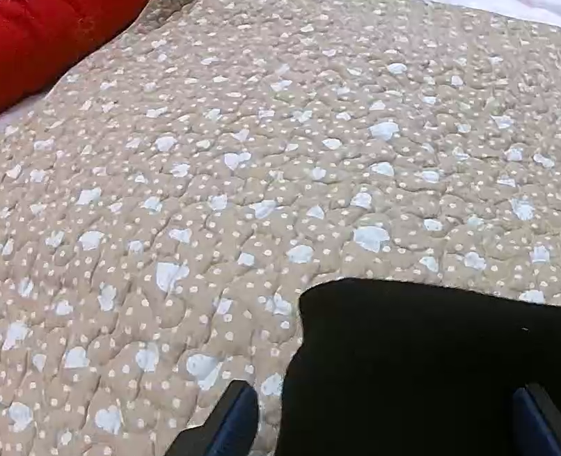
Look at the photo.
* **sensor-to-spot at pixel [138, 372] distance (millimeters):** 164
* **viewer distance to the spot at pixel [195, 422] (millimeters):** 147
* **distance from the spot at pixel [138, 372] to the spot at pixel [195, 422] (millimeters):** 34
* **the spot at pixel [254, 454] or the spot at pixel [356, 145] in front:** spot at pixel [254, 454]
